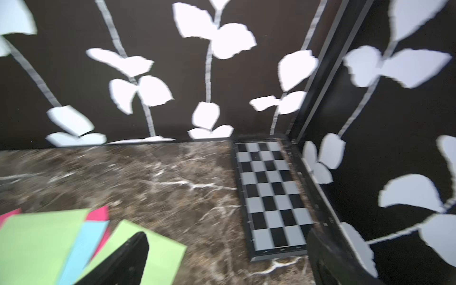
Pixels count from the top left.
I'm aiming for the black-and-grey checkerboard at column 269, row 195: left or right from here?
right

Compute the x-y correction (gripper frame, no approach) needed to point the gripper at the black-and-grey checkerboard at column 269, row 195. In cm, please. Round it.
10 centimeters to the right and 17 centimeters down

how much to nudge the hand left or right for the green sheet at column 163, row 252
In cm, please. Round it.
12 centimeters to the left

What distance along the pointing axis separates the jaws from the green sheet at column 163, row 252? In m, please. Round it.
0.12 meters

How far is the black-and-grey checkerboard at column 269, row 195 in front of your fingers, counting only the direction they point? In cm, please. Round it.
22 centimeters

